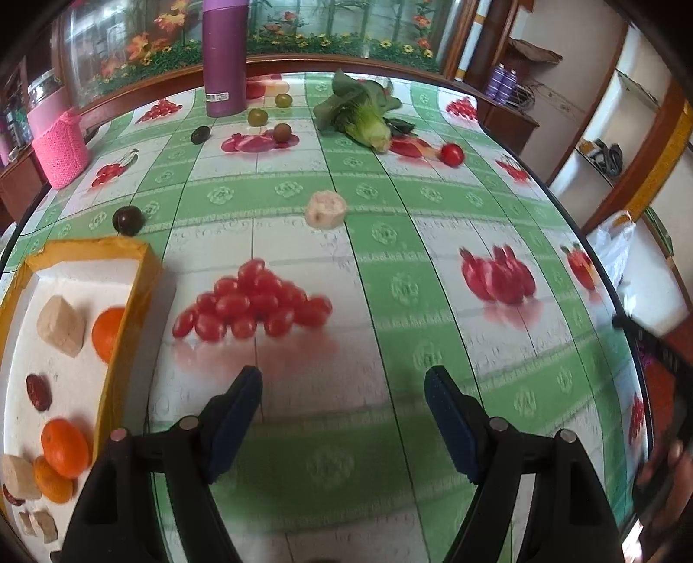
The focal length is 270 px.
Prompt: If this photo were flipped vertically, which side of the red tomato located at (x=452, y=153) would the pale peeled chunk appear on, right or left?
Response: left

Prompt: If you read the photo like a line of English text, does the red tomato located at (x=452, y=153) come before or after the middle?
Response: after

Prompt: Should the photographer's focus distance for the red tomato located at (x=452, y=153) be set nearer or farther compared with that for the pale peeled chunk?
Response: farther

Prompt: A laser rangefinder at the camera fires one pulse that strikes both the red tomato located at (x=452, y=153) and the pale peeled chunk. Does the reflection off the red tomato located at (x=452, y=153) come back later?
Response: yes

Prompt: Which side of the image centre is crowded by the yellow-rimmed tray located at (x=130, y=303), left or right?
Response: left

